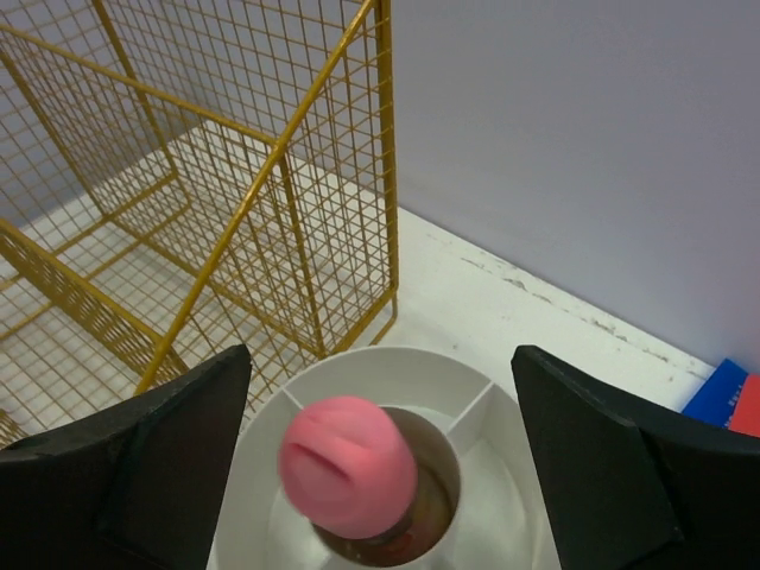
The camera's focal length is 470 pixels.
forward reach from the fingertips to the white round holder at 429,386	2 inches.
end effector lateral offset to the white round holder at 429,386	1 inch right.
